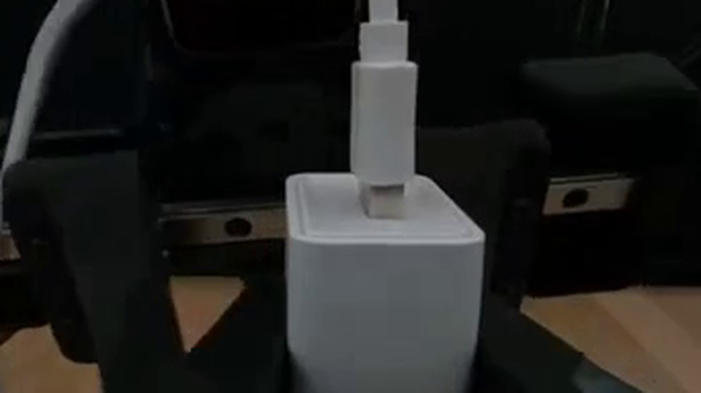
Which vertical direction, in this photo, should the gripper move to close the distance between itself and the USB plug seen at x=386, y=99?
up
Vertically in the image, from the USB plug seen at x=386, y=99 to the white charger block seen at x=382, y=346: up or down?
down
